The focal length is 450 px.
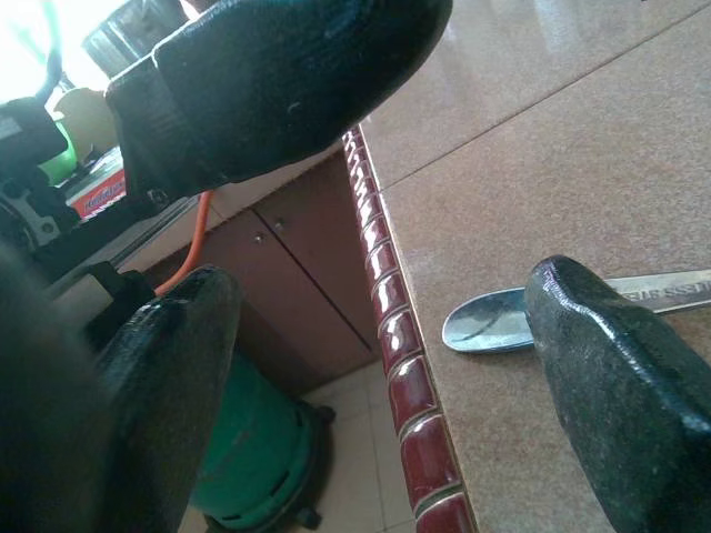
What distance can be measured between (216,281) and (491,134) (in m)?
0.150

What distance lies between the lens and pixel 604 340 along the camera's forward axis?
0.219 feet

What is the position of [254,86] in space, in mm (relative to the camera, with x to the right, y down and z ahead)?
(-16, -28, 73)

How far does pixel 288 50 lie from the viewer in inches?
2.69

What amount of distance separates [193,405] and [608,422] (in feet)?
0.210

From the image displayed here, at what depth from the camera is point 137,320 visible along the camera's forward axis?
0.230 ft

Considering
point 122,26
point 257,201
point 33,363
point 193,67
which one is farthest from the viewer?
point 122,26

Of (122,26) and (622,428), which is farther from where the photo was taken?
(122,26)

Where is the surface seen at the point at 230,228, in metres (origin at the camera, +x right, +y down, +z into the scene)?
(-0.228, -0.057, 0.823)

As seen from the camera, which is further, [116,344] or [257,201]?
[257,201]

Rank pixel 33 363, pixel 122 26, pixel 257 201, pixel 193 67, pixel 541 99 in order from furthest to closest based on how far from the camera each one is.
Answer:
pixel 122 26 > pixel 257 201 > pixel 541 99 > pixel 193 67 > pixel 33 363

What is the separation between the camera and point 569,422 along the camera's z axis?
8.1 cm

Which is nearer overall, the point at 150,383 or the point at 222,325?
the point at 150,383

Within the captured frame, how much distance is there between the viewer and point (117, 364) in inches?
2.43

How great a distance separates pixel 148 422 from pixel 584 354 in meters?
0.066

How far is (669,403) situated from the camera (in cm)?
5.6

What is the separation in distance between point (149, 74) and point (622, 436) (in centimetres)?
9.9

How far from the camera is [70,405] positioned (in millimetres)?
53

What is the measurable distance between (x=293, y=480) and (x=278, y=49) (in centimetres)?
101.6

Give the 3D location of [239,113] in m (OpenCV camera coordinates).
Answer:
(-0.020, -0.025, 0.077)

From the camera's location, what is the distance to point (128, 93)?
86 millimetres

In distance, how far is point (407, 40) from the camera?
6.2cm

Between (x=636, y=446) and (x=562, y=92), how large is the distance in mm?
166
